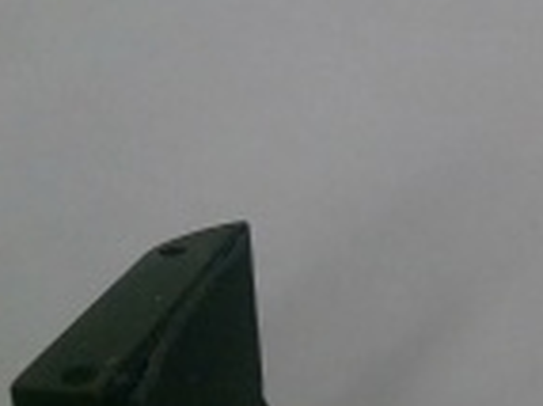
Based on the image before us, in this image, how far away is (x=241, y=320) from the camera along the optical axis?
9.8cm

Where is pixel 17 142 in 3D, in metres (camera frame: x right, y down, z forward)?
(-0.048, -0.012, 0.181)

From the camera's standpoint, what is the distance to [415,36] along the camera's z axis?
0.200m

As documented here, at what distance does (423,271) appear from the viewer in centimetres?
17.3

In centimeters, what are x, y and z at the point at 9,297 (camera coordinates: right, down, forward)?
(-4.7, 1.8, 16.6)

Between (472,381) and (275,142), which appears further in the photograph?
(275,142)

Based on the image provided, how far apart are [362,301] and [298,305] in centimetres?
1.3

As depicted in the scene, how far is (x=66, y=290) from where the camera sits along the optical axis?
0.548 ft

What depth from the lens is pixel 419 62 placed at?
0.644 ft

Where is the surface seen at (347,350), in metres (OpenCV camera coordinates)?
(0.015, 0.029, 0.164)

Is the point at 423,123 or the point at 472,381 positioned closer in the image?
the point at 472,381

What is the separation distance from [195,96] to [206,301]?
106 millimetres

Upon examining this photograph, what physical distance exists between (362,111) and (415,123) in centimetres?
1.2

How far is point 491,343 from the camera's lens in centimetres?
16.6

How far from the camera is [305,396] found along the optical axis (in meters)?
0.160

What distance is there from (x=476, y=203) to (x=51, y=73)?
0.306 ft

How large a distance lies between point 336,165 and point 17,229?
0.209 ft

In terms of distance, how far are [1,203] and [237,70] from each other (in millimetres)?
55

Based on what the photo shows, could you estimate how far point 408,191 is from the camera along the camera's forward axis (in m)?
0.181

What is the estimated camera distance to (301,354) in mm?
163
